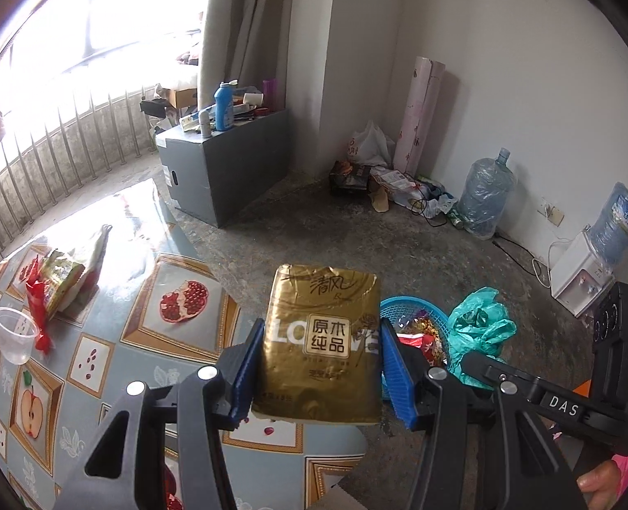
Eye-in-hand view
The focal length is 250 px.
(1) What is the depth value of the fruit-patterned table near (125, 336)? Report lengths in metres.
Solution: 0.211 metres
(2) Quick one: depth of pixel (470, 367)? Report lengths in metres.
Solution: 0.144 metres
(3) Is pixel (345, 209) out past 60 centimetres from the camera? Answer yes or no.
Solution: yes
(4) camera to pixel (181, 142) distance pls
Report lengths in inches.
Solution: 31.8 inches
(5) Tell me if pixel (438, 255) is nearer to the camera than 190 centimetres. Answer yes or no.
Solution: yes
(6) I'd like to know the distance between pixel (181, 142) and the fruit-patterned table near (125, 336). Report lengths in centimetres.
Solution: 84.9 centimetres
